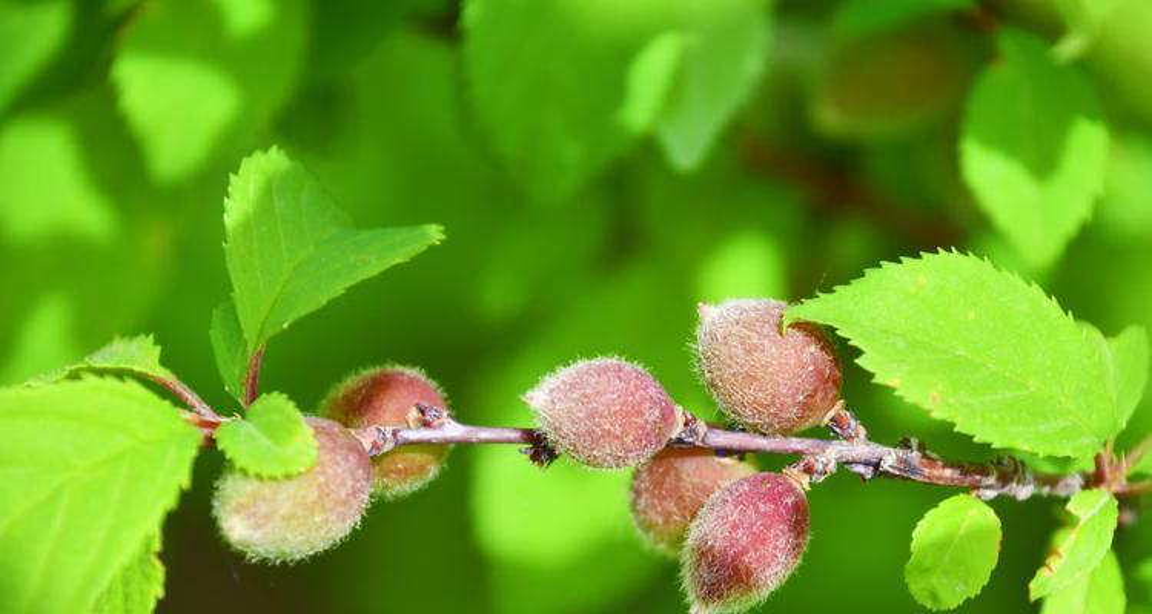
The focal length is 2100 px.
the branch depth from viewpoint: 19.3 centimetres
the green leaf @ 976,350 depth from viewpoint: 18.7 centimetres
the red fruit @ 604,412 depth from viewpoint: 18.5 centimetres
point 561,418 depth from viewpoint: 18.5 centimetres
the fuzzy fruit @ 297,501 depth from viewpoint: 17.7 centimetres
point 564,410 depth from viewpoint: 18.5 centimetres
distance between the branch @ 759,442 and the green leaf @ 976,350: 2.1 centimetres
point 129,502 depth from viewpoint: 17.2 centimetres
